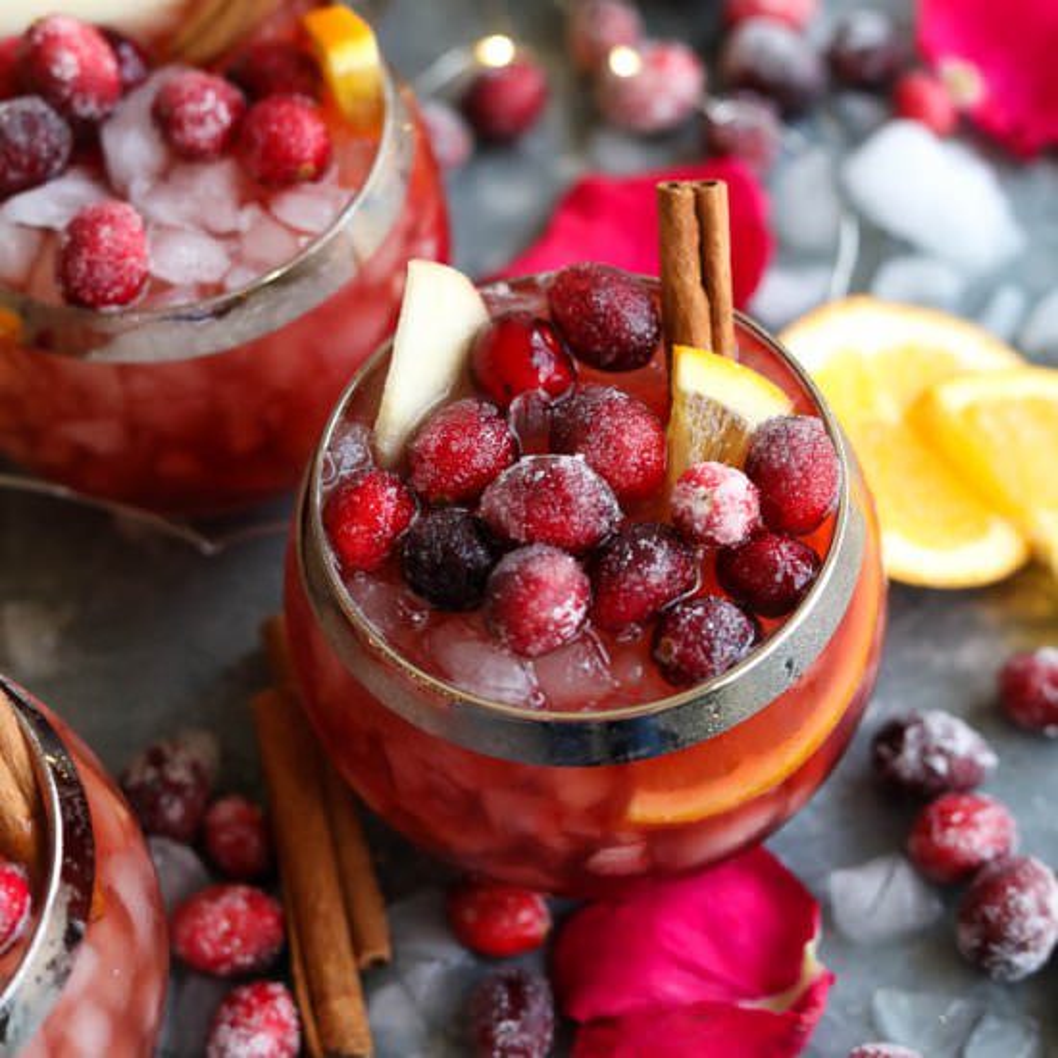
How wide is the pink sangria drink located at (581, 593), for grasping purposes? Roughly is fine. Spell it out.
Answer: Ten centimetres
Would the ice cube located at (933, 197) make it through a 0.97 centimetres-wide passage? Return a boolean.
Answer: False
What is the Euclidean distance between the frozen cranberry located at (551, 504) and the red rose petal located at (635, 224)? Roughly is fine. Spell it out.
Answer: Fifteen centimetres
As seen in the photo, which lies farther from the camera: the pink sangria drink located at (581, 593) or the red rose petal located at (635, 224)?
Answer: The red rose petal
